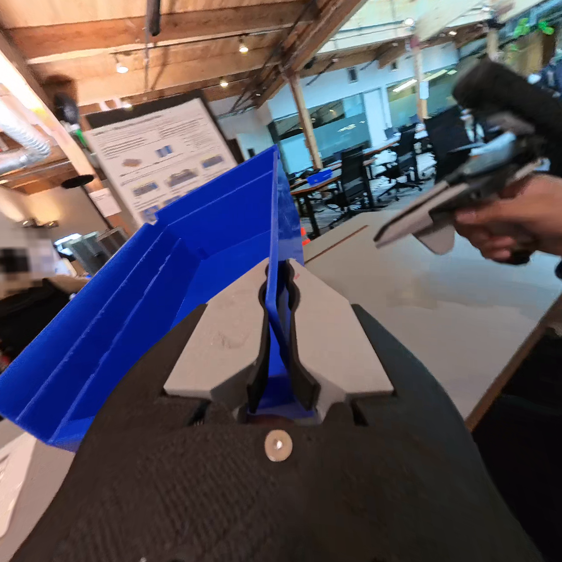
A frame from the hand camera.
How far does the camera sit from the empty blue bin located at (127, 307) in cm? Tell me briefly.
Approximately 25.6 centimeters.
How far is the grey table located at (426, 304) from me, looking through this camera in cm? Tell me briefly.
43.6 centimeters or so.
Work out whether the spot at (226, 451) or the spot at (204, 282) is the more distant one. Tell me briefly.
I'd go with the spot at (204, 282).
